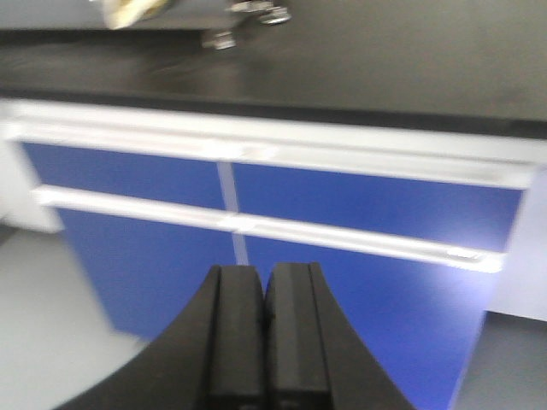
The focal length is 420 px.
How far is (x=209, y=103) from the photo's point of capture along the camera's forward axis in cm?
53.7

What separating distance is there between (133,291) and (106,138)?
1.267 feet

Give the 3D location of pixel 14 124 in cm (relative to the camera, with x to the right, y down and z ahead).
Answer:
(-40.8, -10.1, 69.6)

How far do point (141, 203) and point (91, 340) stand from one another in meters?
0.611

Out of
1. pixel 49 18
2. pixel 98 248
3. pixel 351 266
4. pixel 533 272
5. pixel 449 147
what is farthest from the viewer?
pixel 533 272

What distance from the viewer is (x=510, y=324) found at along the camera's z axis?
3.676 feet

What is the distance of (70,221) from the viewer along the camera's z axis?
0.816 meters

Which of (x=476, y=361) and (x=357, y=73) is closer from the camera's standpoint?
(x=357, y=73)

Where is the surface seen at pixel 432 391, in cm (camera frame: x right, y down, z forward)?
(31.2, 38.3, 78.5)

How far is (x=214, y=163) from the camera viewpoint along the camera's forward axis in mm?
626

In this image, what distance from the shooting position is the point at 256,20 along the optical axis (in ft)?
2.552

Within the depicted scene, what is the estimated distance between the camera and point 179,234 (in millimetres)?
749

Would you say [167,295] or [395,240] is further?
[167,295]

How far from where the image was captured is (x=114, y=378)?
0.237 ft

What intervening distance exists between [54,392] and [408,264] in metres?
0.905

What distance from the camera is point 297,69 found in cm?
59.2

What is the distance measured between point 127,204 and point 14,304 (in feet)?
2.584
